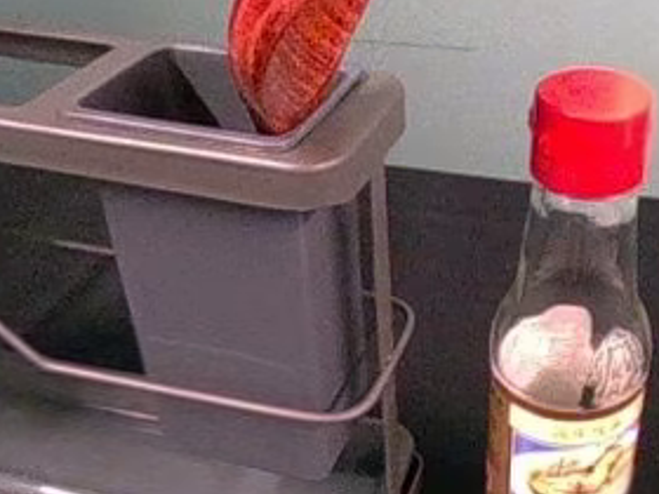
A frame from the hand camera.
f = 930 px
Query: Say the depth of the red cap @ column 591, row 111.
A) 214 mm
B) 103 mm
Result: A
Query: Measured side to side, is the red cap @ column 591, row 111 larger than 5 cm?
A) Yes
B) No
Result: B
